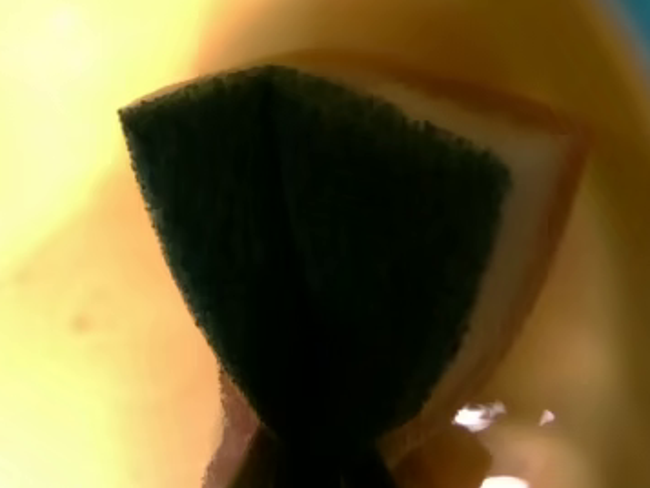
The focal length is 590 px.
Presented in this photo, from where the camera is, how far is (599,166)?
8.9 cm

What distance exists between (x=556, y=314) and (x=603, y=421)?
0.79 inches

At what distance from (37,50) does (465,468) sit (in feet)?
0.35

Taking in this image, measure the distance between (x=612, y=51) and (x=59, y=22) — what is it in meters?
0.09

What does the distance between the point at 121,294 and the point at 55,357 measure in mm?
23

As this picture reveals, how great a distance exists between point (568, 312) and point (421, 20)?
0.05 meters

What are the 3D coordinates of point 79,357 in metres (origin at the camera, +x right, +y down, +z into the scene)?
(-0.049, 0.023, 0.118)

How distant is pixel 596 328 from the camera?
0.10 m

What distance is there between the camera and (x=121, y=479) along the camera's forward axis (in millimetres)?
124

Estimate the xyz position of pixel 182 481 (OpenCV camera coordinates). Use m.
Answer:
(-0.029, 0.048, 0.120)

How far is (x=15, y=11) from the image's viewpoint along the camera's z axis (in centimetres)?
10.1

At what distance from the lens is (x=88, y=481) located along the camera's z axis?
0.415ft

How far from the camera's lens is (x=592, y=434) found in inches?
3.96

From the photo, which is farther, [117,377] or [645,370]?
[117,377]

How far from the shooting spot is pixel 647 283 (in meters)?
0.09

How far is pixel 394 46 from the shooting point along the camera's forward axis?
90mm

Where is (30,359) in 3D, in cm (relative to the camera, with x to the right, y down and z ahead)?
(-6.1, 2.4, 12.1)

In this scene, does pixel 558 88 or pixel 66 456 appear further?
pixel 66 456

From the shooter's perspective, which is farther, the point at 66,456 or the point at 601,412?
the point at 66,456

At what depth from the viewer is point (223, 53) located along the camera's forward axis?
9.5cm
